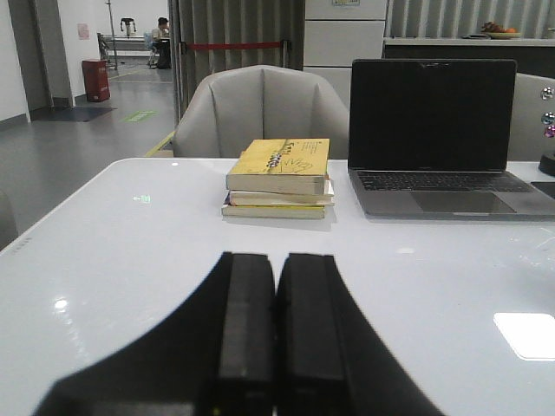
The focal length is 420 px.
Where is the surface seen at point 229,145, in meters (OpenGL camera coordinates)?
(-0.133, 0.119, -1.158)

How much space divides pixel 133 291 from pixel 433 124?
1.999ft

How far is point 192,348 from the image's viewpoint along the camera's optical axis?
7.5 cm

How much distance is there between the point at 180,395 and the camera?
62 millimetres

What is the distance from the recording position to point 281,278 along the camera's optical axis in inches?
4.15

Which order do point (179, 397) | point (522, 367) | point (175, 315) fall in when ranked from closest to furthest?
point (179, 397)
point (175, 315)
point (522, 367)

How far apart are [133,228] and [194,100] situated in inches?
24.01

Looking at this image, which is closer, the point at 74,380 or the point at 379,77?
the point at 74,380

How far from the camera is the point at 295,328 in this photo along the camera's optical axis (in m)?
0.08

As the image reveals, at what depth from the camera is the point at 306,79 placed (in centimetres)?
117.6

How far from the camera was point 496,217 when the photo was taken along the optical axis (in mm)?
630

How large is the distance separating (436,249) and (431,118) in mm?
341

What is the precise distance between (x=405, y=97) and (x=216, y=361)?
2.582 feet

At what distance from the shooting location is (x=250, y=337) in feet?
0.27

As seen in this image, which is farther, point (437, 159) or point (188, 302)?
point (437, 159)

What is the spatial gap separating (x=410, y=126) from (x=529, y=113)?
46.9 cm

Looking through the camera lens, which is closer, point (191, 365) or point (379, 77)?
point (191, 365)

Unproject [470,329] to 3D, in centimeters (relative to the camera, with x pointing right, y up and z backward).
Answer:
(17.9, -13.2, -40.0)

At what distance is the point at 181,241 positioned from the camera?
562 millimetres

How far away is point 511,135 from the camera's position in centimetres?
108.5

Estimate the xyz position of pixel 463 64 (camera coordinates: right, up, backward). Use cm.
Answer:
(33.8, 22.7, -78.2)

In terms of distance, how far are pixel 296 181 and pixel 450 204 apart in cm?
24.6

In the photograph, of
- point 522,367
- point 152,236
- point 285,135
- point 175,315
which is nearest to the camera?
point 175,315
